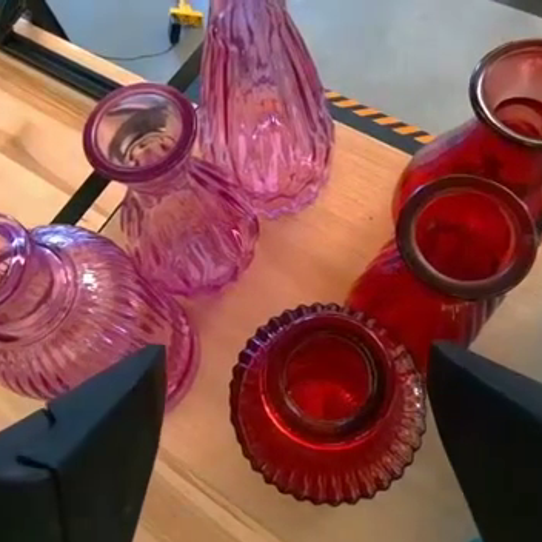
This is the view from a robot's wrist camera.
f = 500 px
**Question:** In a left-right mirrored copy of this photo, which side shows the red vase at pixel [541, 91], left or right?
[A] right [B] left
**Answer:** [B]

**Question:** Going sideways from the left border of the picture to the ribbed pink vase at pixel [188, 222], would the path cross the red vase at pixel [541, 91]'s horizontal position?
[A] yes [B] no
**Answer:** [B]

**Question:** Which side of centre, right or left, is the only one the ribbed pink vase at pixel [188, 222] is present in?
[A] right [B] left
**Answer:** [B]

